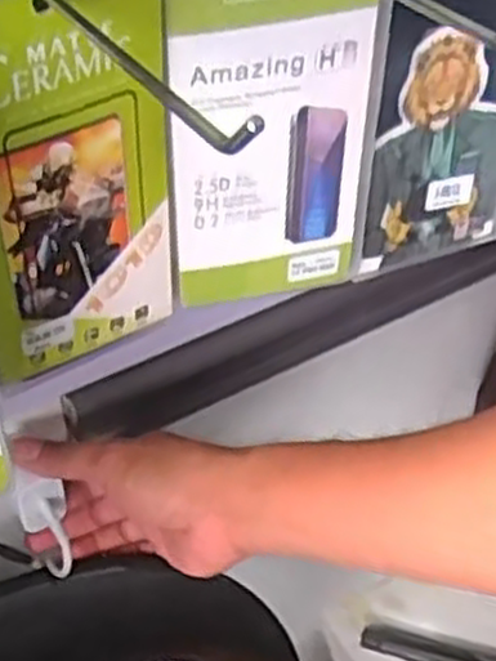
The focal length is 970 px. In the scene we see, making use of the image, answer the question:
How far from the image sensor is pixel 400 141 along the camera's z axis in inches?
17.83

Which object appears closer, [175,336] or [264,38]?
[264,38]

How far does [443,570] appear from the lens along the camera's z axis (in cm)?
43.8

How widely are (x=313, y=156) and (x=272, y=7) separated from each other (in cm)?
7.4

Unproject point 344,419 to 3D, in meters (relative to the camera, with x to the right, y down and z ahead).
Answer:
(0.084, 0.078, 0.858)

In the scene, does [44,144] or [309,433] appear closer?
[44,144]

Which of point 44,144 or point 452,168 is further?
point 452,168

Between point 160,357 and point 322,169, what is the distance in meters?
0.21

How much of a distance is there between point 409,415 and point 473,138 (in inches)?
16.60

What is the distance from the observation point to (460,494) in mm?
424

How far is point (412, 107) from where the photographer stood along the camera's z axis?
44.5cm

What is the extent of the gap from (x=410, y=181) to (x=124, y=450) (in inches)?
8.22

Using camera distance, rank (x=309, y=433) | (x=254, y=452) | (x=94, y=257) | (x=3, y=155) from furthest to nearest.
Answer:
1. (x=309, y=433)
2. (x=254, y=452)
3. (x=94, y=257)
4. (x=3, y=155)

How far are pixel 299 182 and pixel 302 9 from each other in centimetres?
8.0

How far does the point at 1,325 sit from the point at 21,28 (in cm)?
12.9

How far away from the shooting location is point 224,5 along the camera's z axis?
368 mm

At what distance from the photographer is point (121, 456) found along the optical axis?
53.2 centimetres

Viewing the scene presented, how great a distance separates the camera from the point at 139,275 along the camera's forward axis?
431 millimetres

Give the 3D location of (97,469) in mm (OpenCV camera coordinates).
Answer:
(-84, 78, 537)

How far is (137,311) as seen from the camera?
444 mm

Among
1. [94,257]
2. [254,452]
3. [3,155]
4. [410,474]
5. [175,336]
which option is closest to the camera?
[3,155]

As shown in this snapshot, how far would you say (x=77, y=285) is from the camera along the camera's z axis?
0.41 metres

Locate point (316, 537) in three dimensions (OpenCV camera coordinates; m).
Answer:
(0.033, 0.102, 0.482)
